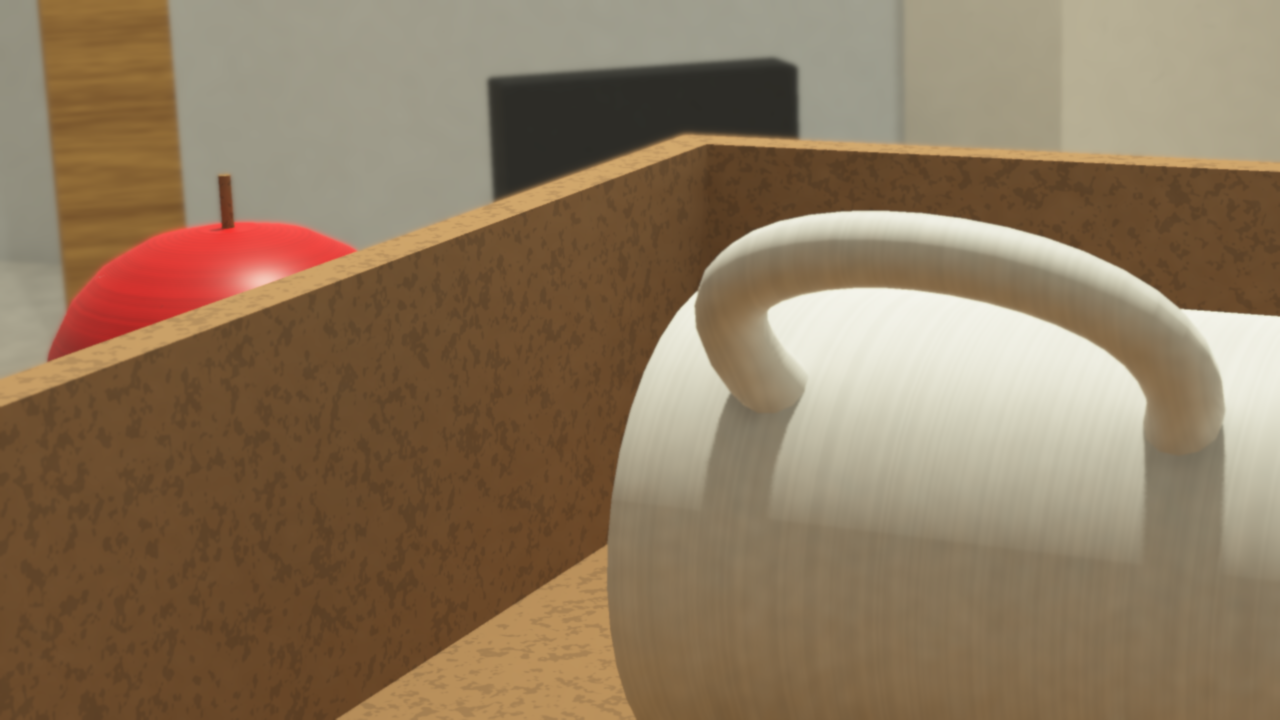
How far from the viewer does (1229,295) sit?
46.9 cm

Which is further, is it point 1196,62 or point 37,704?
point 1196,62

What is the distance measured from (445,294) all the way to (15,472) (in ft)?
0.36

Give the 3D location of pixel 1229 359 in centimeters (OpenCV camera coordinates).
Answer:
(7.8, 0.0, 32.5)

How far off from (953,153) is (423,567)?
0.467 feet

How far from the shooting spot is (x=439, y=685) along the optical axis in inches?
16.41

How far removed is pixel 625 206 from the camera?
0.48 m

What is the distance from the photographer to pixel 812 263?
1.019 feet

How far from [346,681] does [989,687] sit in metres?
0.12

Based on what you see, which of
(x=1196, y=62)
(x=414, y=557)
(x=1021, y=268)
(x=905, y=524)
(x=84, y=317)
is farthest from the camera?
(x=1196, y=62)

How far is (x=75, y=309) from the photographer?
0.46m

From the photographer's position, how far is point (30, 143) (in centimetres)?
439.6

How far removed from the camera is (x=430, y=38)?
403.0cm

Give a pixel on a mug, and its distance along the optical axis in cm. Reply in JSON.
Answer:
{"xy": [946, 488], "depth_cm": 32.7}

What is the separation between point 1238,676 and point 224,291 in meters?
0.21

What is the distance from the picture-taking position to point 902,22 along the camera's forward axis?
3709 mm

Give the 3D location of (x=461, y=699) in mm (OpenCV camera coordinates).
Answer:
(-30, 57, 410)

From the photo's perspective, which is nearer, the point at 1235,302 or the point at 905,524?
the point at 905,524
